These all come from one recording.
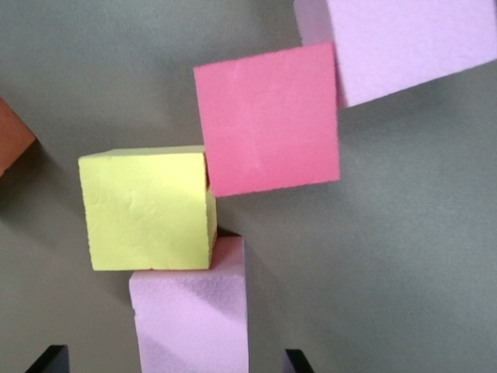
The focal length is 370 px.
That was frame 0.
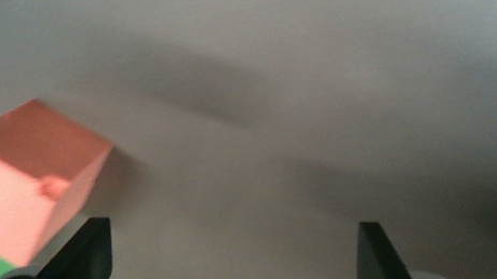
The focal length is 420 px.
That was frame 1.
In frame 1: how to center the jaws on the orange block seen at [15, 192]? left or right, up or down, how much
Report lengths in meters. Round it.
Left: 0.12 m and up: 0.00 m
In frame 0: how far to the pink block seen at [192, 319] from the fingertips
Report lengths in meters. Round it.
About 0.03 m
